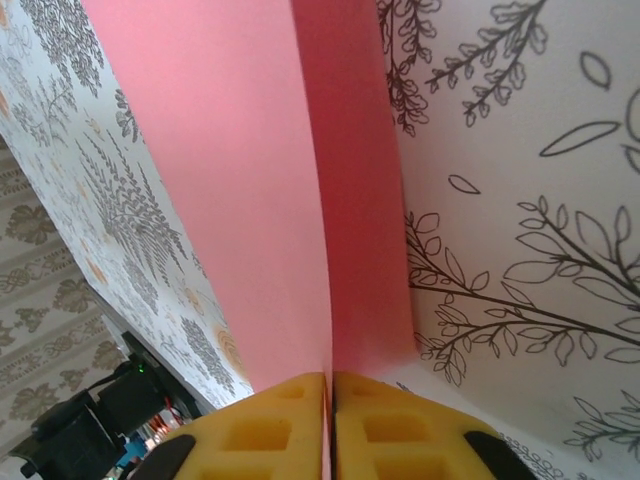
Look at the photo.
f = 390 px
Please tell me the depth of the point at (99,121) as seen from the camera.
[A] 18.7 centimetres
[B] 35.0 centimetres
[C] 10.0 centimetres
[A]
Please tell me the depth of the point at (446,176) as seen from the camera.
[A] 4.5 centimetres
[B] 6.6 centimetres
[B]
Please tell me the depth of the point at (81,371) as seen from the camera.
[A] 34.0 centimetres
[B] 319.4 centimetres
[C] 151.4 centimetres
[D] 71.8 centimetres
[D]
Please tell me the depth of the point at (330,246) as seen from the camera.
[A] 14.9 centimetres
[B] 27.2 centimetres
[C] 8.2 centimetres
[C]
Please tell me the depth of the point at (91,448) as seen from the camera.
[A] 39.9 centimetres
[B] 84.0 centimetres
[A]
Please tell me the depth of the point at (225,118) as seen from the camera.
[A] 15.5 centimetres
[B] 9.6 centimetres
[B]
